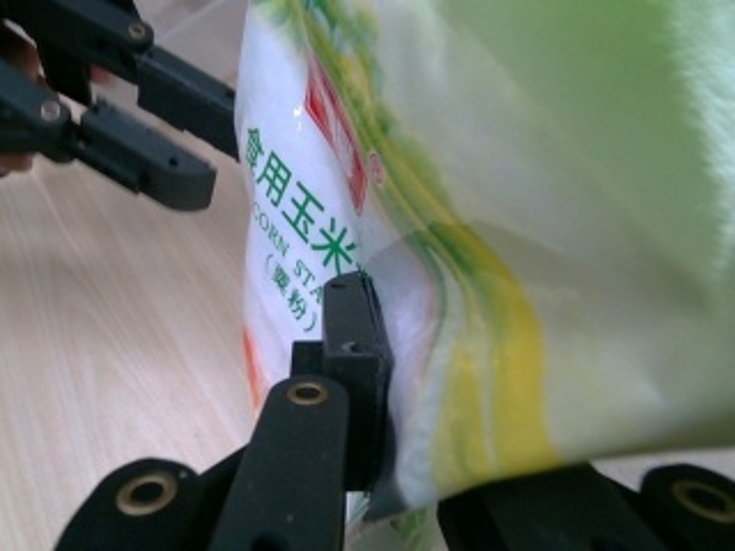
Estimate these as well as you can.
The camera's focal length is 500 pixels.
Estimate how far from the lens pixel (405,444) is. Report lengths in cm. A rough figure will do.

about 7 centimetres

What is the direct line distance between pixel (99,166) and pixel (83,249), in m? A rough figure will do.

about 0.15 metres

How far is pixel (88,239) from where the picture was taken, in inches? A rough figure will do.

about 11 inches

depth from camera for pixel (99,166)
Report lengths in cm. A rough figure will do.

about 15 centimetres

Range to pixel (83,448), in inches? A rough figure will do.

about 8 inches

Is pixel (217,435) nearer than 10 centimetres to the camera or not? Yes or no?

no

